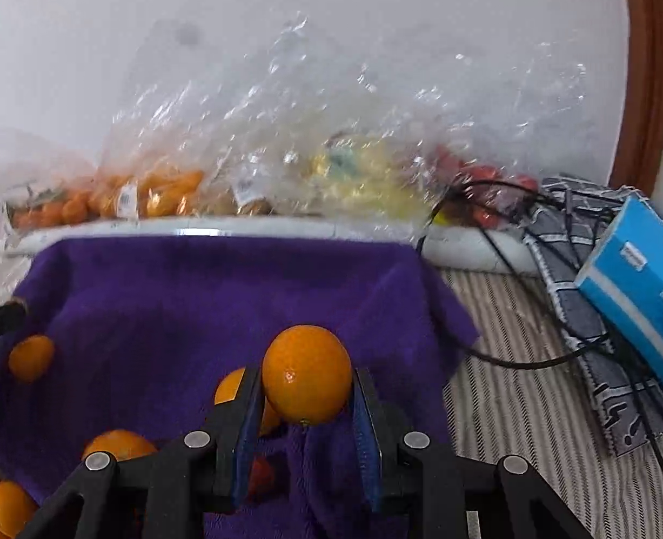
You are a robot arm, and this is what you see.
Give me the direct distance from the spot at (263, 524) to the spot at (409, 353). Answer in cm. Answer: about 10 cm
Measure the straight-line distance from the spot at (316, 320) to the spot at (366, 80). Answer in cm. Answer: about 23 cm
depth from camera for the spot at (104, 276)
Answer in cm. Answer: about 24 cm
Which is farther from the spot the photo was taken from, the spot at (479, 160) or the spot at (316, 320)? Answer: the spot at (479, 160)
